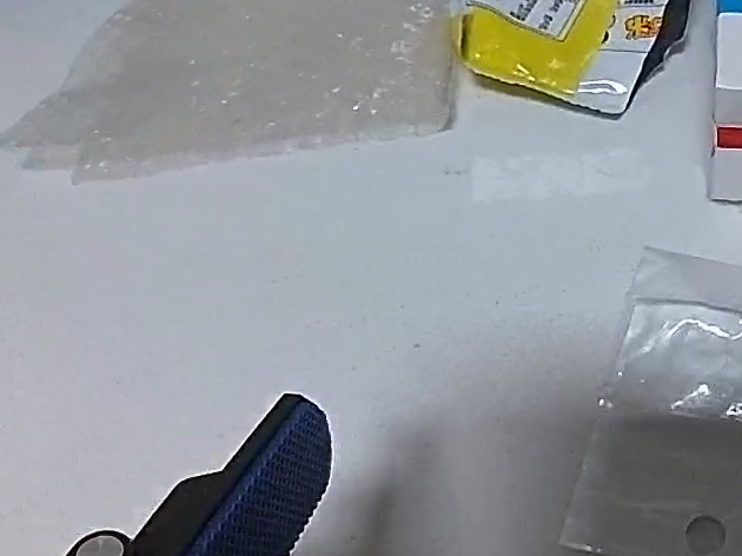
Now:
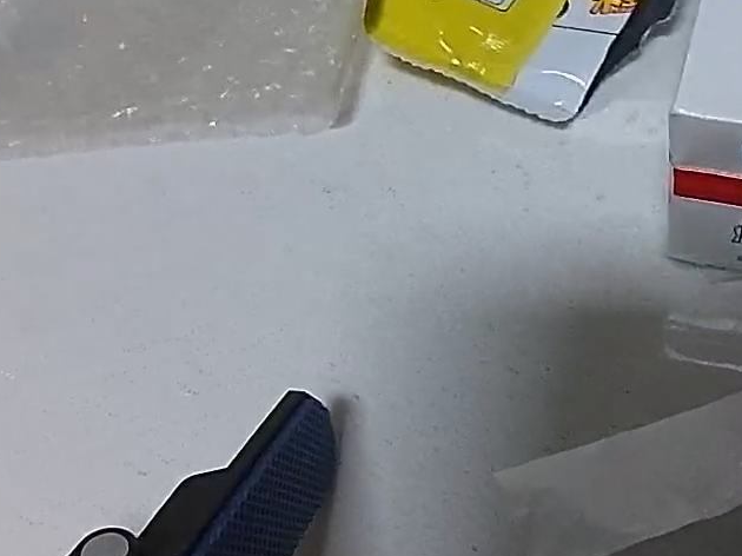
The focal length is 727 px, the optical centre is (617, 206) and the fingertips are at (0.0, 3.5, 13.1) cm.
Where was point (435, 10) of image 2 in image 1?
[510, 41]
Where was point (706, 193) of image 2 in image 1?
[738, 142]
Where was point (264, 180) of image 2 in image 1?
[398, 168]
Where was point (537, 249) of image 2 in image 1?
[613, 203]
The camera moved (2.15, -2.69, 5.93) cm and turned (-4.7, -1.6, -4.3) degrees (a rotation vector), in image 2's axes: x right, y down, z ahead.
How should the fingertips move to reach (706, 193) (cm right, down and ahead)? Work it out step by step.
Match in image 1: (738, 142)
Lens distortion: small
With the camera's turn undone = (738, 142) rotated by (4.7, 1.6, 4.3) degrees = (767, 91)
Disparity in y = 91 − 193 = -102 px
Pixels from centre = 91 − 206 = -115 px
Depth = (focal length × move down − pixels from centre × move ahead) / disparity = (727 × (-2.69) − (-115) × 5.93) / (-102) = (-1955.63 − (-681.95)) / (-102) = -1273.68 / (-102) = 12.5 cm
Right of the camera = (x − centre x) × depth / focal length = (706 − 617) × 12.5 / 727 = 1.5 cm
Down from the camera = (y − centre y) × depth / focal length = (193 − 206) × 12.5 / 727 = -0.2 cm
From the fingertips = (right, down, depth) − fingertips = (1.5, -0.2, 12.5) − (0.0, 3.5, 13.1) = (1.5, -3.7, -0.6) cm
Between the fingers? no
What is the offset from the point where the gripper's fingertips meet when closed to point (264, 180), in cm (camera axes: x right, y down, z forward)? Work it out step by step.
Match in image 1: (398, 168)
Lens distortion: too large to triangulate
Depth ≈ 15.0 cm
Right of the camera ≈ -8.0 cm
Down from the camera ≈ -0.6 cm
From the fingertips = (right, down, depth) − fingertips = (-8.0, -0.6, 15.0) − (0.0, 3.5, 13.1) = (-8.0, -4.1, 1.9) cm
Between the fingers? no
